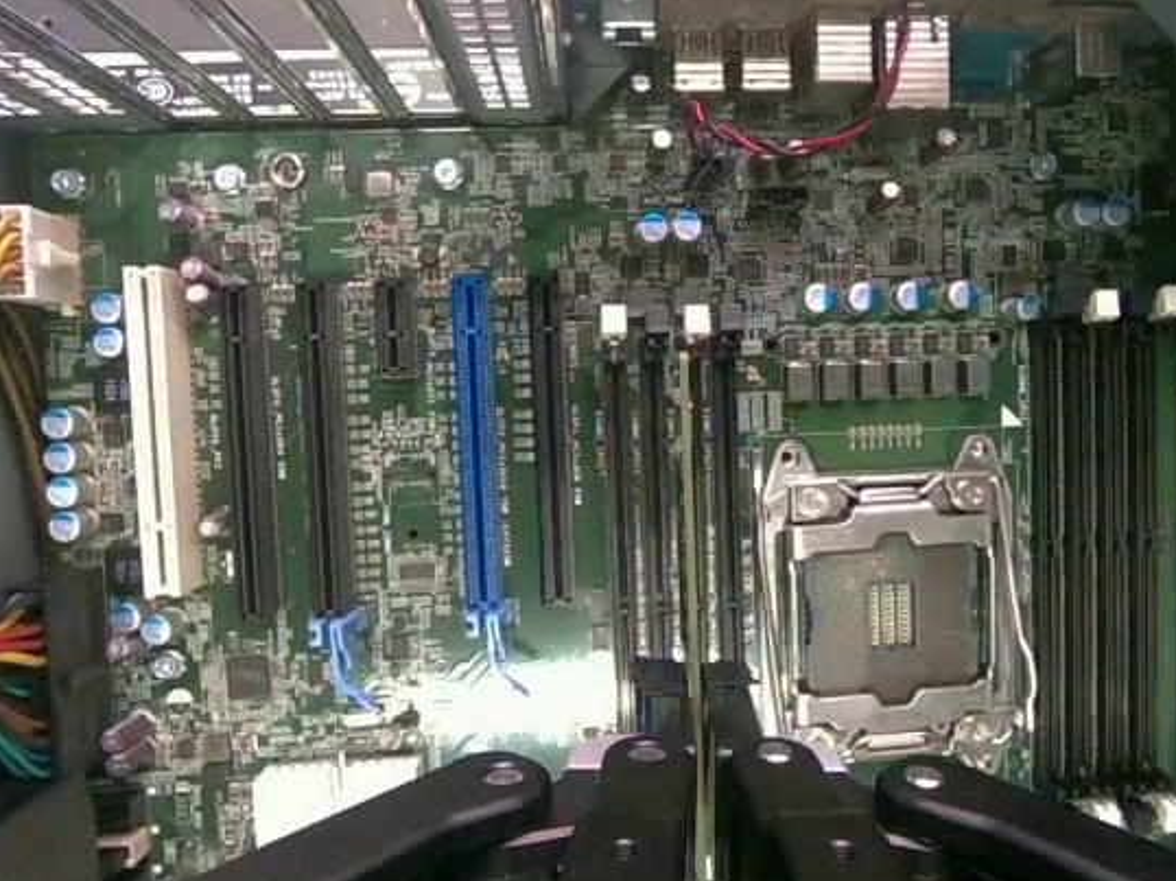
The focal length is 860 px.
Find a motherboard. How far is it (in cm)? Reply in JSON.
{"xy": [475, 423], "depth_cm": 23.4}
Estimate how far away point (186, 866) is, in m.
0.24
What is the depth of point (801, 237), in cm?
24.6
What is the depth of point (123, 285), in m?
0.23
